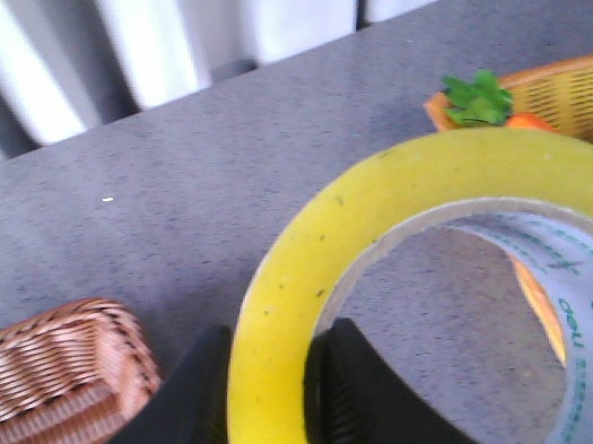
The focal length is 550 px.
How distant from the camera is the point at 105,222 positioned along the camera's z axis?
19.15 inches

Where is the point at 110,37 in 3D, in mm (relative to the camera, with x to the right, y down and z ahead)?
(-166, -164, 494)

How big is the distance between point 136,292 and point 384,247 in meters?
0.38

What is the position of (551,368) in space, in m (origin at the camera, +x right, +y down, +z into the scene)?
(0.181, 0.104, 0.398)

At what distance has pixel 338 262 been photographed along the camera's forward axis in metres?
0.10

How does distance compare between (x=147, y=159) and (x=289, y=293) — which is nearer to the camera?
(x=289, y=293)

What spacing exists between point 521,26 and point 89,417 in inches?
21.82

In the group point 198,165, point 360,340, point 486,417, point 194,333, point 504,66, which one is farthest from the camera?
point 504,66

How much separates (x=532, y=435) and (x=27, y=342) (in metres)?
0.34

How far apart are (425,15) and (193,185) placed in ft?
1.06

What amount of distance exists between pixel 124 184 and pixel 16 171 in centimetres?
10.3

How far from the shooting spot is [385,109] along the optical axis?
55.1 cm

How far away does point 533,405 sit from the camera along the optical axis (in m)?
0.39

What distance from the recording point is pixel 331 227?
101mm

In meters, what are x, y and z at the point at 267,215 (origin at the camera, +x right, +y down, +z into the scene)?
(-0.026, -0.006, 0.491)

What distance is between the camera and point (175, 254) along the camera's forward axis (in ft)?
1.54

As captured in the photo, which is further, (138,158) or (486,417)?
(138,158)

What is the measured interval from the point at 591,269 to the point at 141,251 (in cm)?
40.1

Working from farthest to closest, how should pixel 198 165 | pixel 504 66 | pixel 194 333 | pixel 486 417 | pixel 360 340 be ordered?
pixel 504 66, pixel 198 165, pixel 194 333, pixel 486 417, pixel 360 340

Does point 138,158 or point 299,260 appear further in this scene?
point 138,158

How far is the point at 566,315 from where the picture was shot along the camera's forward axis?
0.474 feet

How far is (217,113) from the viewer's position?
1.813 ft

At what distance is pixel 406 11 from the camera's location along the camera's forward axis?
611 millimetres
